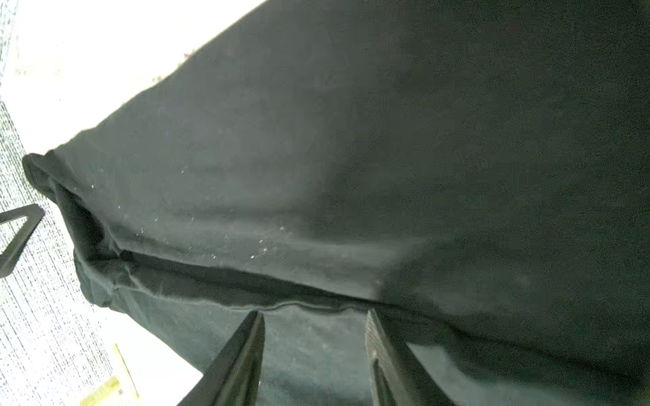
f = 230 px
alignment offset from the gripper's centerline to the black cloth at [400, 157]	Right by 1.2 in, up by 2.5 in
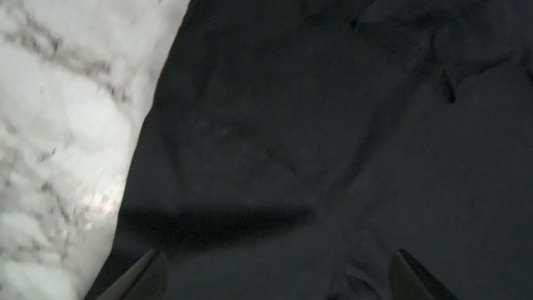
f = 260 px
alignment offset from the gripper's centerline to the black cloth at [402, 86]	Right by 4.1 in, up by 0.3 in
